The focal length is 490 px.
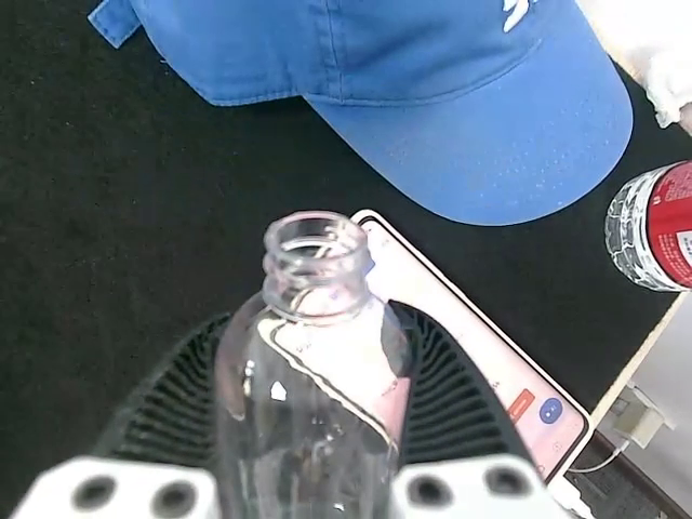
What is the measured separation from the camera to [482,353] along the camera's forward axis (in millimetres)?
239

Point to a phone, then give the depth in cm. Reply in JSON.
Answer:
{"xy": [465, 325], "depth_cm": 24.0}

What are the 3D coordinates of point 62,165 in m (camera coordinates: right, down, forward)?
(-0.125, -0.040, 0.223)

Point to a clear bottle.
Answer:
(308, 369)

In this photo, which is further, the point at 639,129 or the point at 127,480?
the point at 639,129

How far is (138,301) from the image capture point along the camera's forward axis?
8.81 inches

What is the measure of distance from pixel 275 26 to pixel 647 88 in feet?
0.671

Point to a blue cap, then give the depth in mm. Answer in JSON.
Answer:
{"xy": [433, 88], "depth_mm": 207}

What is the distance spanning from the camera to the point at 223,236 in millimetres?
231

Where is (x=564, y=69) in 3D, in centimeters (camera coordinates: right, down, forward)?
(11.0, -9.0, 24.1)

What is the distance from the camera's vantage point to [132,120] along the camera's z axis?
22.9cm

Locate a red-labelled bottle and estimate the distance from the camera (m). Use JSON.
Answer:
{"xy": [654, 227], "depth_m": 0.231}

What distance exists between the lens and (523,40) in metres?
0.199

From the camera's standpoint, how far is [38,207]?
22.0 centimetres

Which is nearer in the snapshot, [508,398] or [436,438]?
[436,438]

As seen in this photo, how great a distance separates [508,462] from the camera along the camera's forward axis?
3.18 inches

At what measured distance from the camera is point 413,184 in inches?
9.50

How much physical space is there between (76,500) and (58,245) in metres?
0.174

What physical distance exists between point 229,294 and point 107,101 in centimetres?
10.6

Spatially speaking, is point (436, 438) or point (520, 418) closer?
point (436, 438)

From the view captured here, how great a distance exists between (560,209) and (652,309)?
0.251ft
